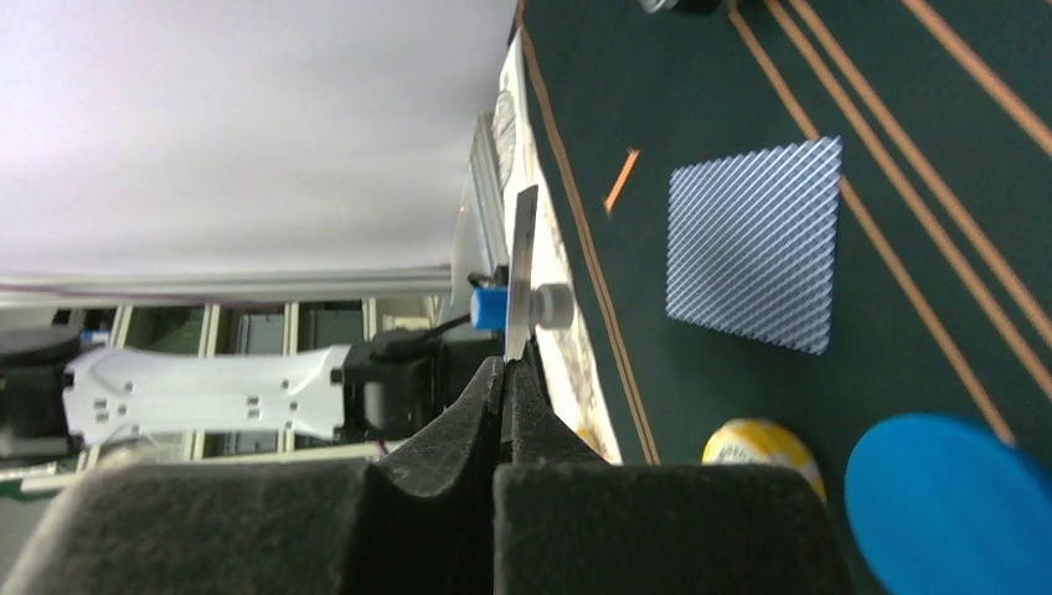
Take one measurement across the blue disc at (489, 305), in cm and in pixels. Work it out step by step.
Physical span ~ 2.7 cm
Endpoints: (488, 330), (490, 288)
Span in the image = sqrt((490 - 488)**2 + (330 - 288)**2) = 42 px
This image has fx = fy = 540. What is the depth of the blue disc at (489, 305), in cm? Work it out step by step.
Distance = focal length * physical span / span in the image = 540 * 2.7 / 42 = 34.7 cm
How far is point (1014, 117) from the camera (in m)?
0.11
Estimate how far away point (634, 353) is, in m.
0.27
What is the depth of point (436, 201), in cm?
70.5
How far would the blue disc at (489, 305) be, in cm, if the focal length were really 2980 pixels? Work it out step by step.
Distance = focal length * physical span / span in the image = 2980 * 2.7 / 42 = 191.6 cm
